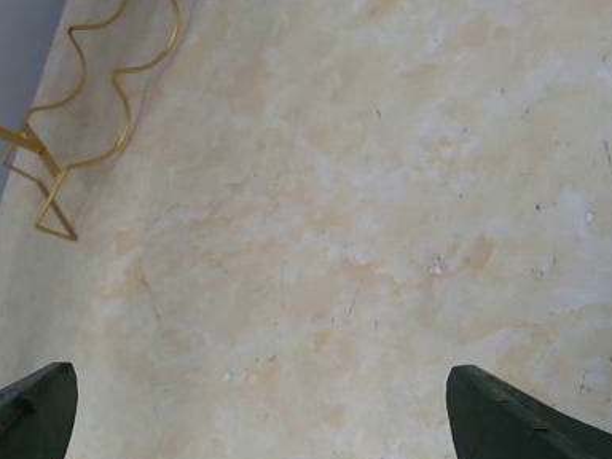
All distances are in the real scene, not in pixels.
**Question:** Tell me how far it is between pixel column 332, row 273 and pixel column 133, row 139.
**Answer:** 0.308 m

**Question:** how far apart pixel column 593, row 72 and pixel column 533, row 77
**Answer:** 0.032 m

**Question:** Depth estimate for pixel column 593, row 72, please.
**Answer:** 0.330 m

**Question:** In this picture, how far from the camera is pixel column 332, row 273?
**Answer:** 0.400 m

